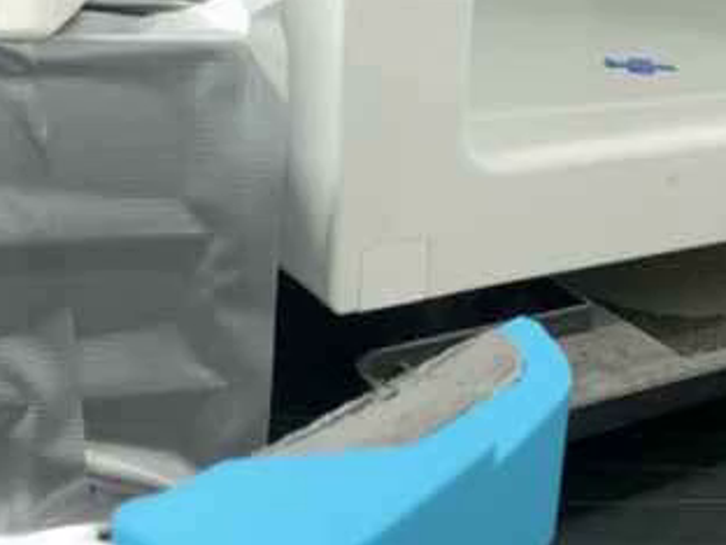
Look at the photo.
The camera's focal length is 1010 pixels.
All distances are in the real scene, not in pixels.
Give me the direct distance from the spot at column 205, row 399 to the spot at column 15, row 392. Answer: 0.041 m
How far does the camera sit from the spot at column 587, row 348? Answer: 0.286 m
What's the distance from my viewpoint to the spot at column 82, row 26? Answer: 0.200 m
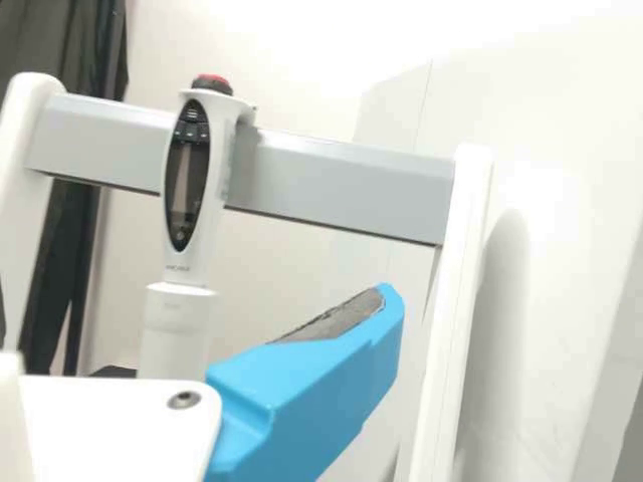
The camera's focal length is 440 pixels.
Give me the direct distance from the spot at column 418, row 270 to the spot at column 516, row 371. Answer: 0.108 m
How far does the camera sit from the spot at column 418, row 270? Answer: 0.337 m
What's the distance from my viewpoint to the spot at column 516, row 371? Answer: 0.248 m
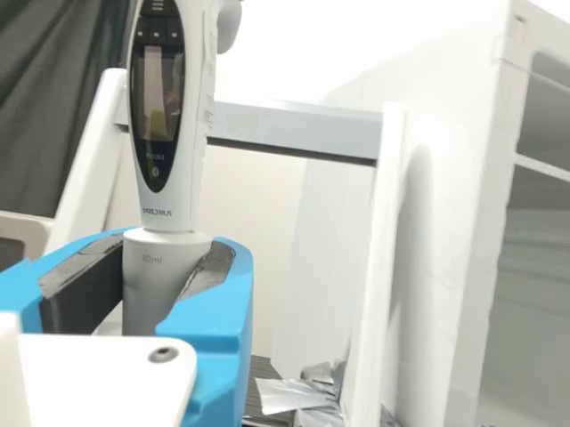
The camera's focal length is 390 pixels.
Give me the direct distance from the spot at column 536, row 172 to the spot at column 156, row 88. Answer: 0.372 m
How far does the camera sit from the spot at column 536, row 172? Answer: 0.365 m
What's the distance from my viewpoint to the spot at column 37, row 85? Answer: 1.055 m
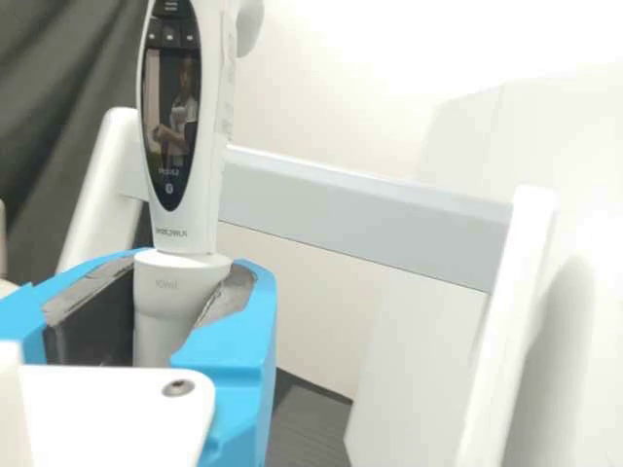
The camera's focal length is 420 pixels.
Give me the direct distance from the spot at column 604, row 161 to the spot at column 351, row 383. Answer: 0.880 m
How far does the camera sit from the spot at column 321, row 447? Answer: 0.591 m
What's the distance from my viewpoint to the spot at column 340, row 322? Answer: 1.032 m
